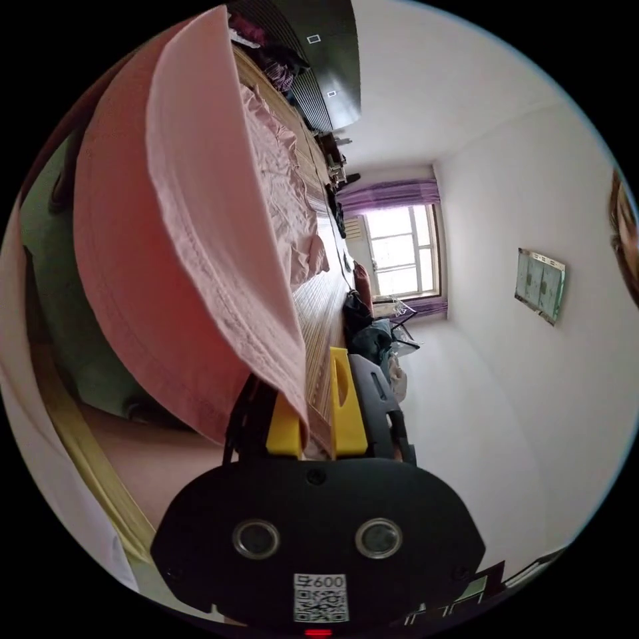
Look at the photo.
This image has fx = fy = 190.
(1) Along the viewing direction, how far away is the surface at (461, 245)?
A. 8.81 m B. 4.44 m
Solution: B
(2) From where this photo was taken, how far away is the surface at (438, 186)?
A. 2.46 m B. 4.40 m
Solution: B
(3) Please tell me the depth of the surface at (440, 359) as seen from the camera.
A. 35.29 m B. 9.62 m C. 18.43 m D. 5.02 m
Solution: D
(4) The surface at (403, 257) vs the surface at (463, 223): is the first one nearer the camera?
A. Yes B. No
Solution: B
